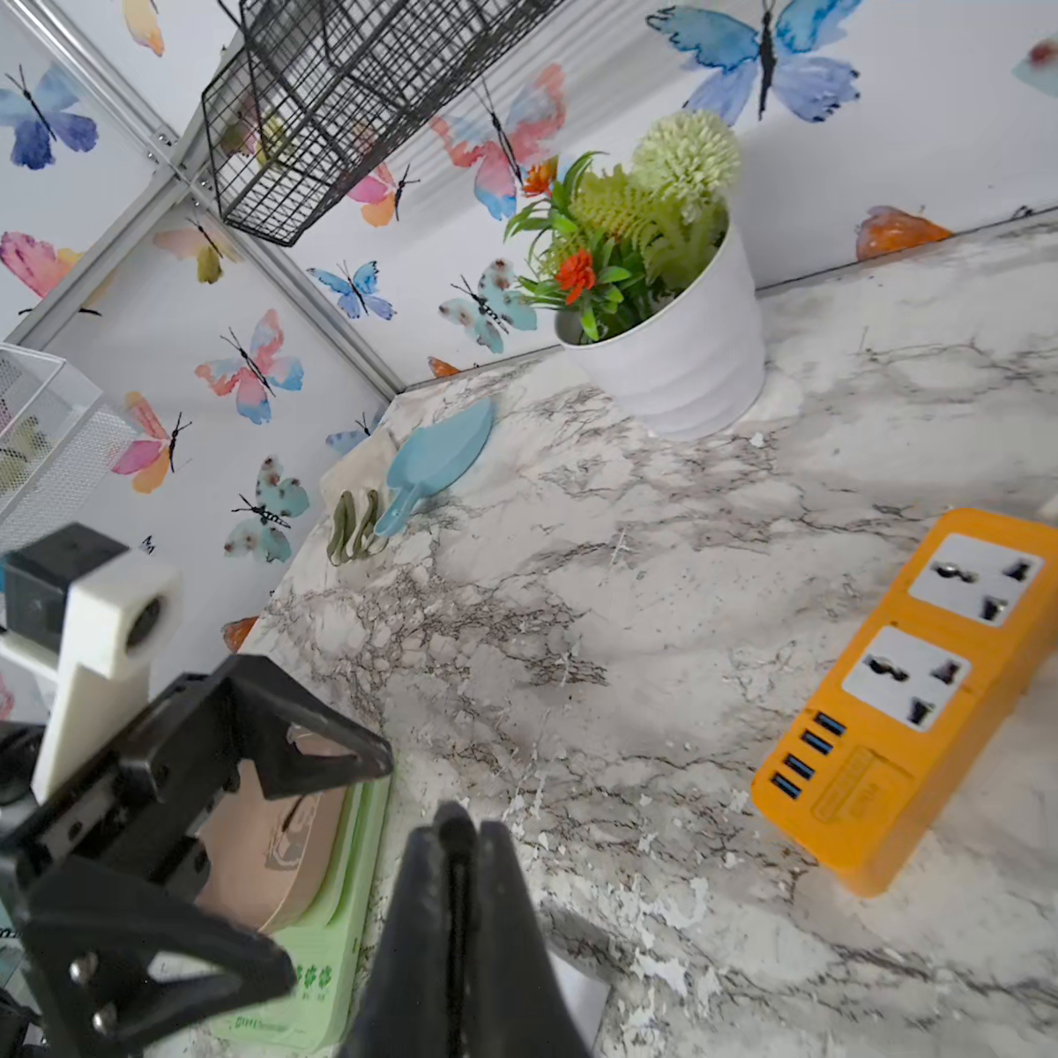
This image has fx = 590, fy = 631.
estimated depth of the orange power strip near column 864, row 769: 23.4 cm.
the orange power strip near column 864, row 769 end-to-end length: 15.7 cm.
